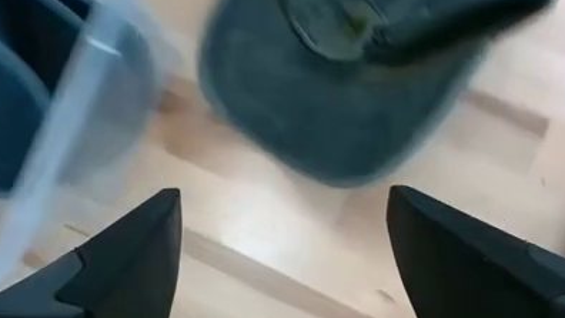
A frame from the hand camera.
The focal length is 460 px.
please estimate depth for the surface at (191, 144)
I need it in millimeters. 349 millimeters
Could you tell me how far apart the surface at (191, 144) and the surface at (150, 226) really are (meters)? 0.272 meters
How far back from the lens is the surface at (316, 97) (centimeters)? 32.4 centimeters
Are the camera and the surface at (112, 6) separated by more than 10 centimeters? Yep
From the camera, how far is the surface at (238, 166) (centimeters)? 34.6 centimeters
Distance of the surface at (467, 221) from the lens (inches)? 3.5 inches
